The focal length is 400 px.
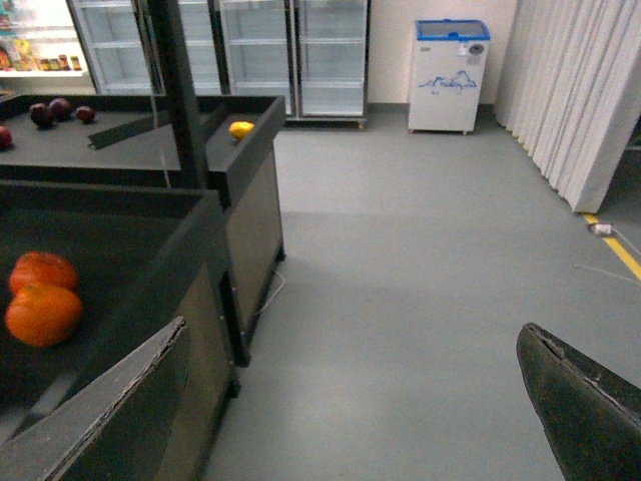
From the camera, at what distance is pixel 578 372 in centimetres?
7.9

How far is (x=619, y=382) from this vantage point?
0.076m

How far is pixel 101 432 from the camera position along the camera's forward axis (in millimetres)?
66

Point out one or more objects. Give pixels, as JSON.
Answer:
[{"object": "lemon", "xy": [241, 129]}]

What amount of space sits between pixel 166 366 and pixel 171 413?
13 millimetres

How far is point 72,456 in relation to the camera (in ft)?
0.196

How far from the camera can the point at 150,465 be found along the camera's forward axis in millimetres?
82

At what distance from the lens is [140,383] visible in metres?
0.076

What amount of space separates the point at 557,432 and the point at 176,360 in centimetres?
8.5

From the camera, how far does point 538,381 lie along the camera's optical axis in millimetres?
91

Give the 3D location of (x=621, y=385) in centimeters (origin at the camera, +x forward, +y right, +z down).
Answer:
(7.5, 5.7, 2.7)

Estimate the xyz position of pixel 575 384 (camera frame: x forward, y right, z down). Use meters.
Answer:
(0.080, 0.051, 0.028)

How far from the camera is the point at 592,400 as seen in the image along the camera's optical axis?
0.076 metres
